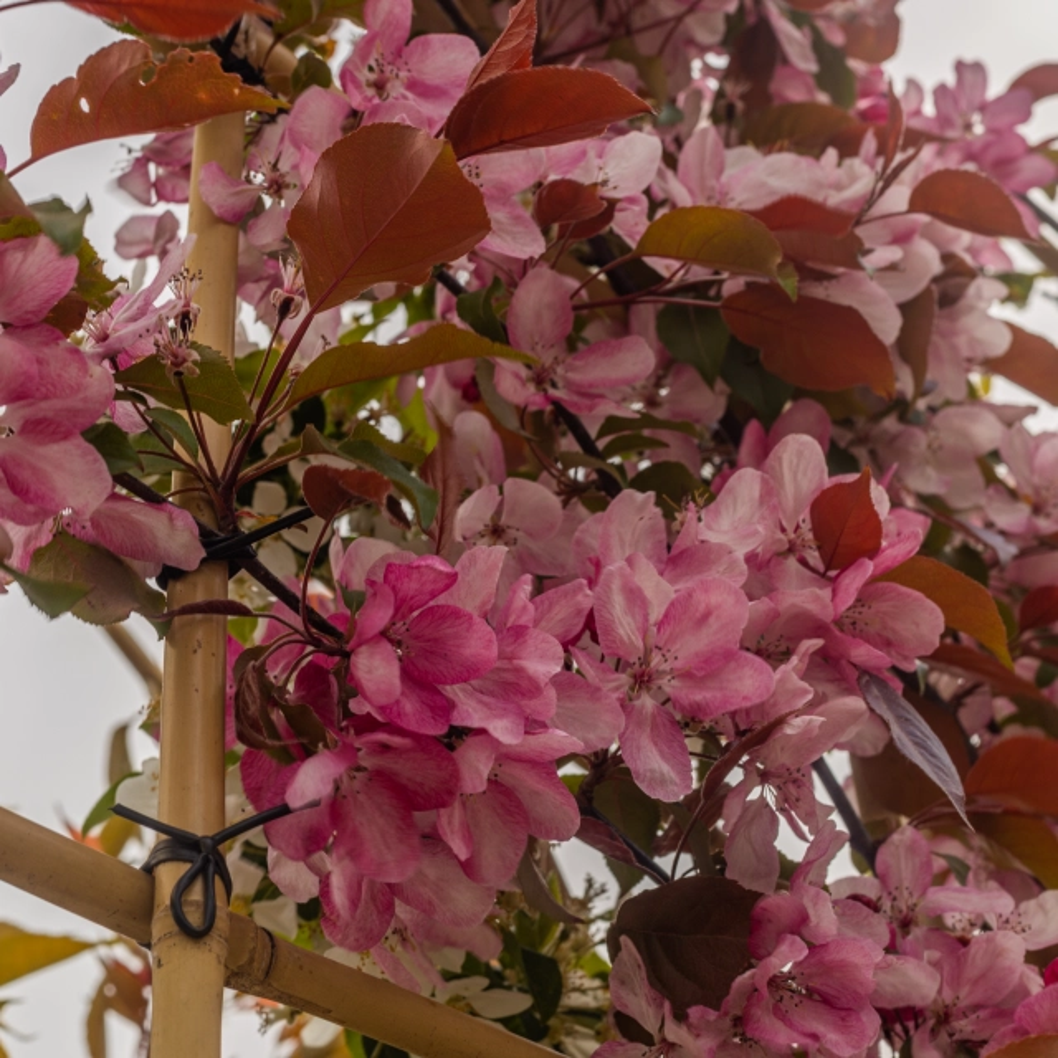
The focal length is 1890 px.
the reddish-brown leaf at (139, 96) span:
46 mm
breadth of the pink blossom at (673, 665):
46 mm
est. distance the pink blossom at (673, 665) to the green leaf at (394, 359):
83 mm
